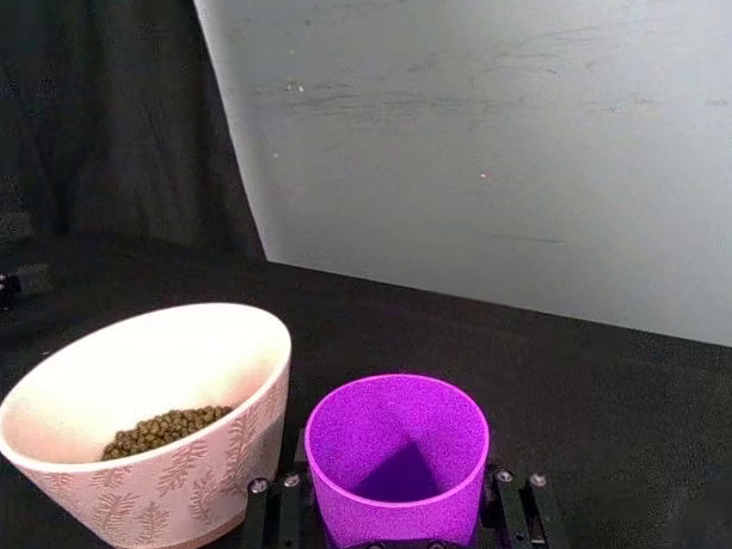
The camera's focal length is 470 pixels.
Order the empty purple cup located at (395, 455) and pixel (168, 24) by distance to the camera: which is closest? The closer one is the empty purple cup located at (395, 455).
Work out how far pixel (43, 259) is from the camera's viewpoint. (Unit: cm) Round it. 66 cm from the camera.
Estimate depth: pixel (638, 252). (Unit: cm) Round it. It's about 61 cm away.
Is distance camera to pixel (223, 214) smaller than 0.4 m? No
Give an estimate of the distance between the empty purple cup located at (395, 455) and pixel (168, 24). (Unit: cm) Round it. Best guess: 86 cm.
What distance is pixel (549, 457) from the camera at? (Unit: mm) It's about 260 mm away.
